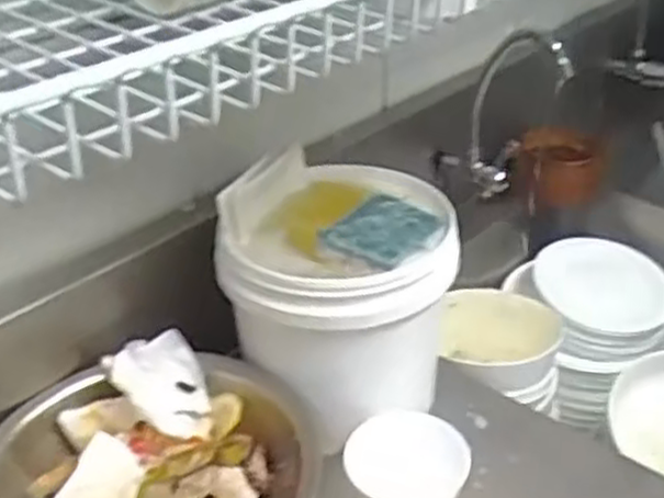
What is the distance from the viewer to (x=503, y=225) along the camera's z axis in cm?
118.6

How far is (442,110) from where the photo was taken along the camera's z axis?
106.3cm

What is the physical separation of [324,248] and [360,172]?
132 millimetres

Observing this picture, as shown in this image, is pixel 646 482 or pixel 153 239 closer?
pixel 646 482

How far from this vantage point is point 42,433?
0.764 m

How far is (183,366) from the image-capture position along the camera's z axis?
0.787m

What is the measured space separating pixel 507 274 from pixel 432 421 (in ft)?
1.734

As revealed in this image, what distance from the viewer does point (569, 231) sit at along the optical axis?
47.81 inches

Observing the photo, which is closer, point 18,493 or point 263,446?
point 18,493

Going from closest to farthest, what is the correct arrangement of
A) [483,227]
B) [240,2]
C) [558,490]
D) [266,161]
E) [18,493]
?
1. [240,2]
2. [18,493]
3. [558,490]
4. [266,161]
5. [483,227]

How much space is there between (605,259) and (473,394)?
0.451m

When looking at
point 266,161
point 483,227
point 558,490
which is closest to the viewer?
point 558,490

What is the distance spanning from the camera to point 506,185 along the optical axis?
1.105 metres

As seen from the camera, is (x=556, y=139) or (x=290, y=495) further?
(x=556, y=139)

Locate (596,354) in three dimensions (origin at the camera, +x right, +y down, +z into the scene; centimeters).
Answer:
(34.9, 14.0, 111.1)

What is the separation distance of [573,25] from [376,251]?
0.900 meters

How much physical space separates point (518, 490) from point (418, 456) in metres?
0.103

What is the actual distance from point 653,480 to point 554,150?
22.96 inches

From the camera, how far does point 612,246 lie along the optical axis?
122.8 centimetres

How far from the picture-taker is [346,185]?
863 mm

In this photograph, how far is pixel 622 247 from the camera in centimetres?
122.5

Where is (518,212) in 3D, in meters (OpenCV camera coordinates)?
(0.258, -0.051, 1.165)

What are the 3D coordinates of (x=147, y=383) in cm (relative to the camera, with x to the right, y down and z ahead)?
(-16.0, 11.7, 75.8)
